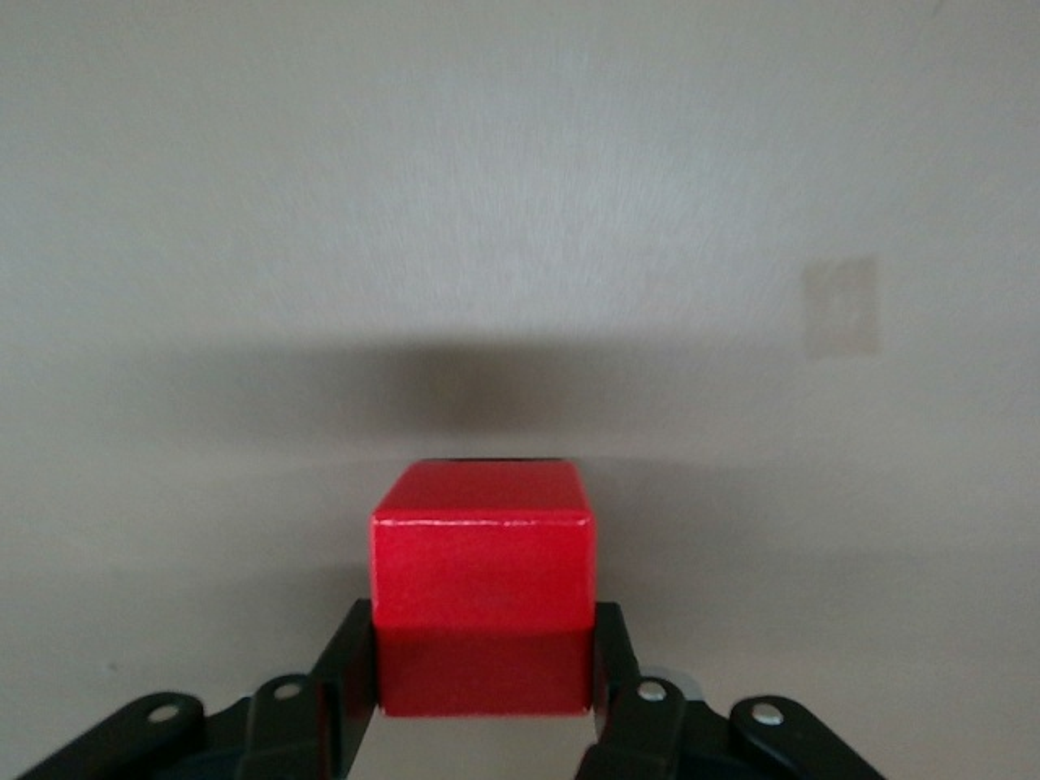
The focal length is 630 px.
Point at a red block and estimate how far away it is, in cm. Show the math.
Location: (481, 543)
Endpoints: (372, 588), (593, 588)
Size in pixels = 593 - 372 = 221 px
Real size ≈ 4.9 cm
Depth = focal length * real size / size in pixels = 630 * 4.9 / 221 = 14.0 cm
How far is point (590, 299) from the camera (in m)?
0.18
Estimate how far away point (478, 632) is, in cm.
14.0
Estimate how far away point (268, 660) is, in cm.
19.8
